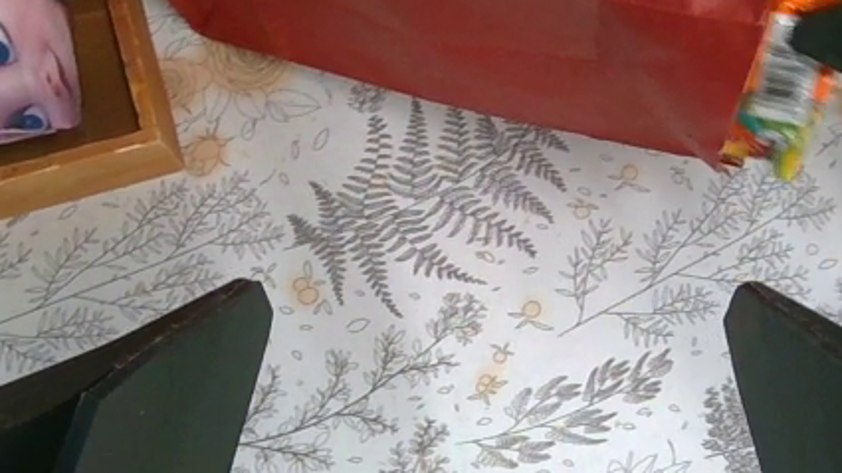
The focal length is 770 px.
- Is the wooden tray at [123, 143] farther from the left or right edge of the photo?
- Right
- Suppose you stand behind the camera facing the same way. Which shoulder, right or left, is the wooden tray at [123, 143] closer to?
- Left
